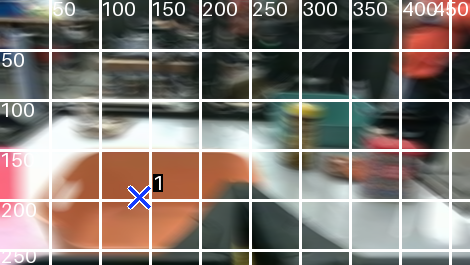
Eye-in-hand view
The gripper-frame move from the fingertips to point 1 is 11 centimetres left, 14 centimetres down and 24 centimetres forward.
